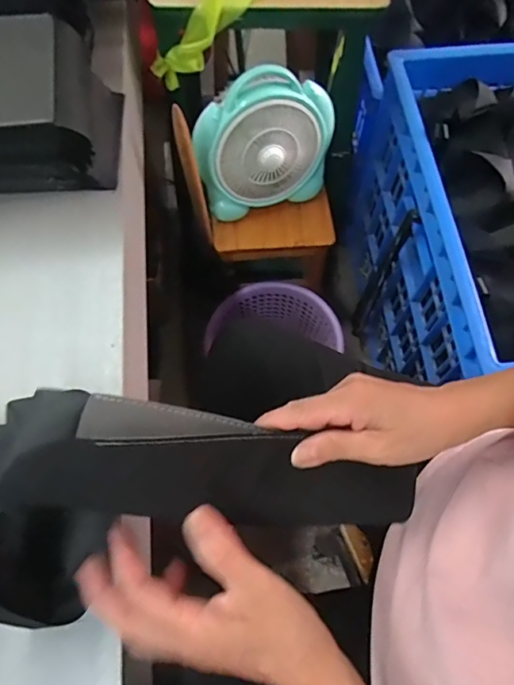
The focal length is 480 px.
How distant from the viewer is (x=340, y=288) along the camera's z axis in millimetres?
1312

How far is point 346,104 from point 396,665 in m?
1.051

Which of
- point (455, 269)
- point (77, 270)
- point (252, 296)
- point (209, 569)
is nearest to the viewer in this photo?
point (209, 569)

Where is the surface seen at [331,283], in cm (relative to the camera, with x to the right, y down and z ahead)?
(21.3, -16.8, 138.0)

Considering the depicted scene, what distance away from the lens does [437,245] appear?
2.429 ft

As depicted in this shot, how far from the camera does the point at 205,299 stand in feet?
3.528

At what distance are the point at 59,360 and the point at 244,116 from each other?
537 mm

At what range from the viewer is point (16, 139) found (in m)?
0.469

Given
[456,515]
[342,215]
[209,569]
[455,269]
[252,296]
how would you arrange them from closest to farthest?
[209,569] → [456,515] → [455,269] → [252,296] → [342,215]

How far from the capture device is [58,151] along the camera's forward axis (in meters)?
0.483

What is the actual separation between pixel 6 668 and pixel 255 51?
1.353 metres

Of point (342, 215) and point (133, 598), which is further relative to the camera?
point (342, 215)

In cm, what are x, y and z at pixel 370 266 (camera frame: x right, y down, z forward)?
(26.1, -17.5, 112.1)

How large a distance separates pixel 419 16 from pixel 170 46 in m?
0.754

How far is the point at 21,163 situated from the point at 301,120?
0.478 m

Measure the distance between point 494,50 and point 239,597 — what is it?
0.948 m

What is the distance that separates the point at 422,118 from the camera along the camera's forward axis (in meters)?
0.787

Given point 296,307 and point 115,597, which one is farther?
point 296,307

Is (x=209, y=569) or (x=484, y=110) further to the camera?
(x=484, y=110)

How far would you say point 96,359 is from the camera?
18.41 inches

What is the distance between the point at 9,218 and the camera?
0.524m

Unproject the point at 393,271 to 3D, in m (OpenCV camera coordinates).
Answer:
(0.280, -0.145, 0.993)

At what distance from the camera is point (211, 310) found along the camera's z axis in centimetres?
107.7
